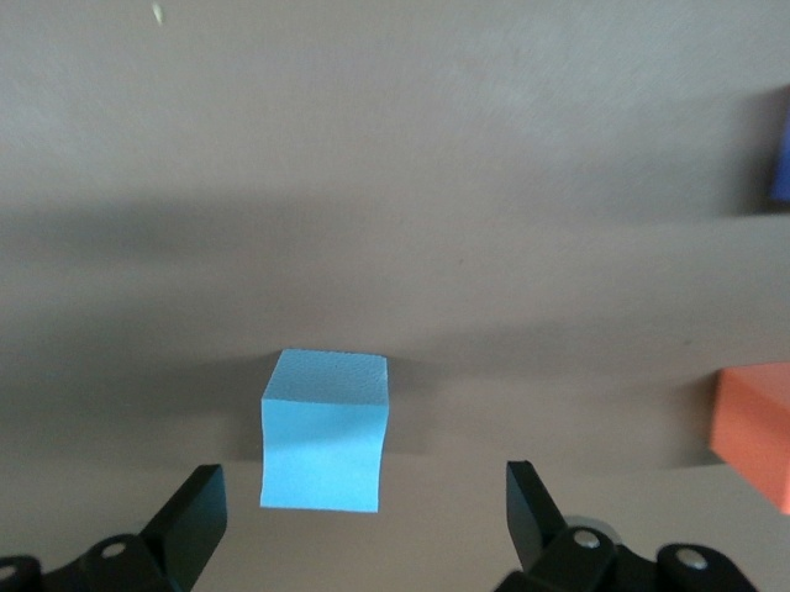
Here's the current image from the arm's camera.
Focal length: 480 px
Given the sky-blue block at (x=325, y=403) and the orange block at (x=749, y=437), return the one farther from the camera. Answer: The orange block is the farther one.
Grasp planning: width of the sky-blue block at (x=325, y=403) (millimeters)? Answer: Maybe 56 millimeters.
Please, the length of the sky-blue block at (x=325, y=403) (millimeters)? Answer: Roughly 81 millimeters.
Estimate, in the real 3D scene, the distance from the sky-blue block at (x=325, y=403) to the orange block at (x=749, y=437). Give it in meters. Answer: Close to 0.242 meters.
